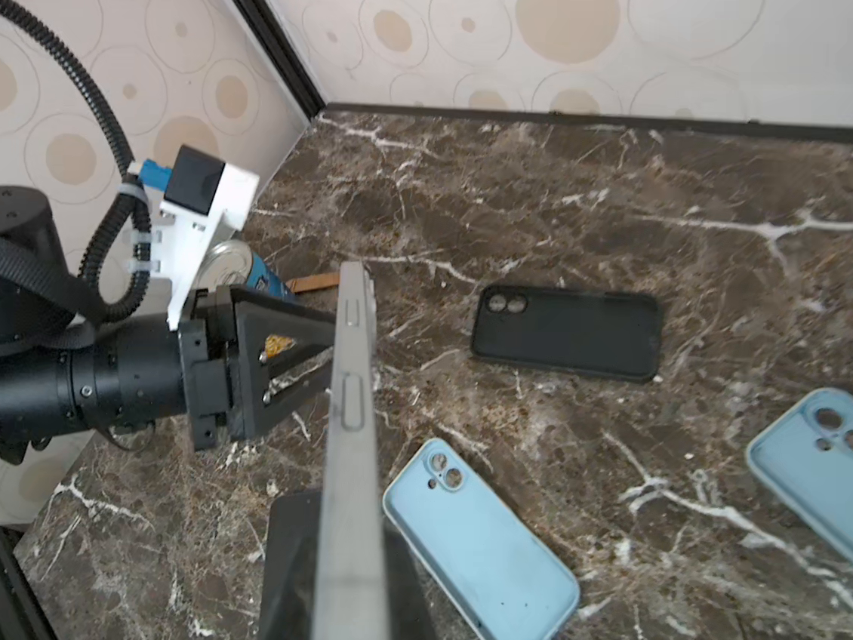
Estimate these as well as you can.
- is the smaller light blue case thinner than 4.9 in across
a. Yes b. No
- a
